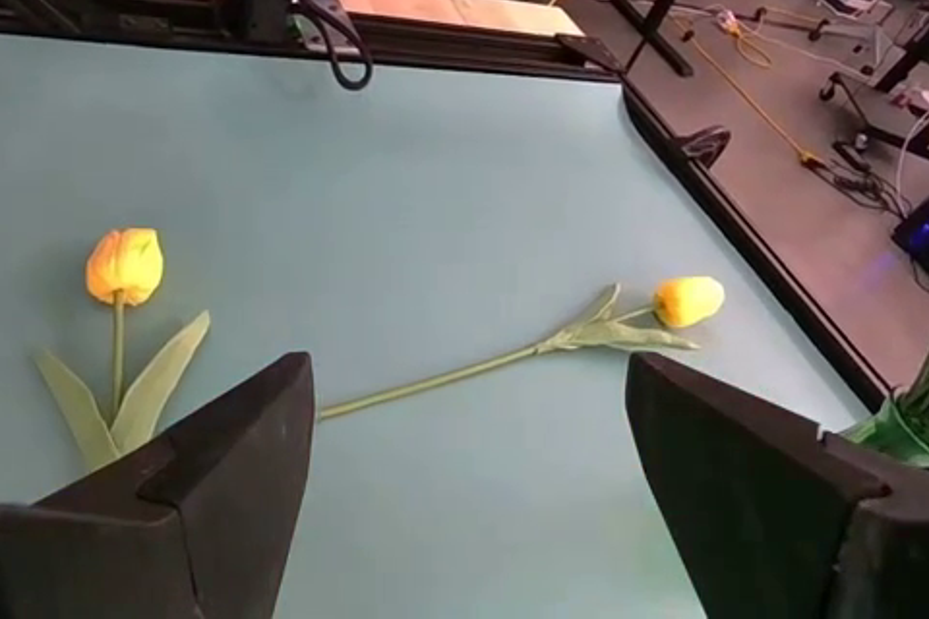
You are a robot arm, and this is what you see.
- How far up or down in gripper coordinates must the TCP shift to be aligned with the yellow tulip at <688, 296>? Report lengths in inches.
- 4.5 inches down
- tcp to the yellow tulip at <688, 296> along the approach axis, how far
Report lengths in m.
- ~0.305 metres
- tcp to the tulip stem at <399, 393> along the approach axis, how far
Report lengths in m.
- ~0.202 metres
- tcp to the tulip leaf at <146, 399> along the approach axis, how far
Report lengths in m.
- ~0.141 metres
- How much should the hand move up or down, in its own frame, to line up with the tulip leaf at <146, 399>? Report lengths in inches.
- 3.7 inches down
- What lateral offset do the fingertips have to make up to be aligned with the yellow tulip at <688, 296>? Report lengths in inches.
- 6.7 inches to the right
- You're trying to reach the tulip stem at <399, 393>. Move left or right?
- left
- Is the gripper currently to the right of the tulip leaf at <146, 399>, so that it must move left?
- yep
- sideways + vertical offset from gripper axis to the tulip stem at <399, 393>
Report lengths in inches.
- 1.0 inches to the left; 5.0 inches down
